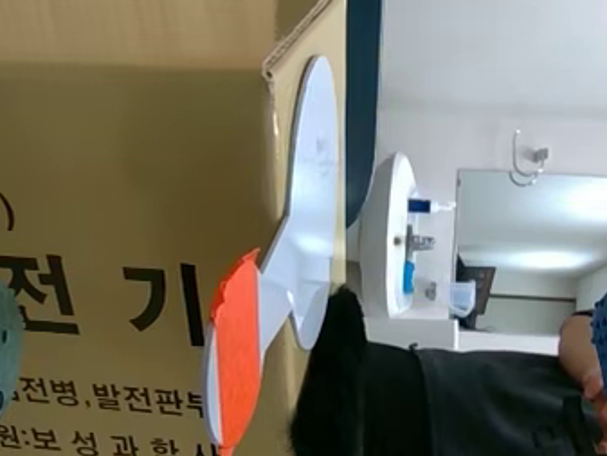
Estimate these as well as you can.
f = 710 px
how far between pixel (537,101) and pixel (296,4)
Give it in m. Roughly 2.49m.
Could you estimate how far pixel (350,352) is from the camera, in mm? It's 194mm away.
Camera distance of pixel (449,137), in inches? Around 105in.
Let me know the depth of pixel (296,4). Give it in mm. I'd say 172mm.
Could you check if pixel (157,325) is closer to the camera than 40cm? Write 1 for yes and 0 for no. 1
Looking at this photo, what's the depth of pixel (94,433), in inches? I'd estimate 7in.
